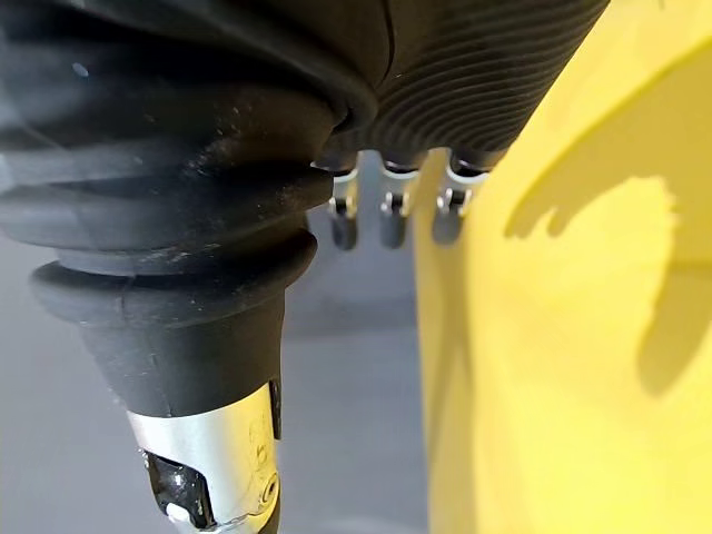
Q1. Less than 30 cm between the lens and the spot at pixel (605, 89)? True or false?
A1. true

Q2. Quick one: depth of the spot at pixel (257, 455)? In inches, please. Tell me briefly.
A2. From where the picture was taken, the spot at pixel (257, 455) is about 3.4 in away.

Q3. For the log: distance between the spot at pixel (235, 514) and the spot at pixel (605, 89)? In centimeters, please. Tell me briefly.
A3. Straight-line distance, the spot at pixel (235, 514) to the spot at pixel (605, 89): 21.9 cm.

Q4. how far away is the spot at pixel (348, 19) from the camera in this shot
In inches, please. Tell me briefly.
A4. The spot at pixel (348, 19) lies at roughly 2.0 in from the camera.

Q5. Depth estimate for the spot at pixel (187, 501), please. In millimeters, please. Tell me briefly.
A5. The estimated depth of the spot at pixel (187, 501) from the camera is 81 mm.

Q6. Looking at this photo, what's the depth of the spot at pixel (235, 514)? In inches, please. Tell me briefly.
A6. The spot at pixel (235, 514) appears at a camera distance of 3.3 in.

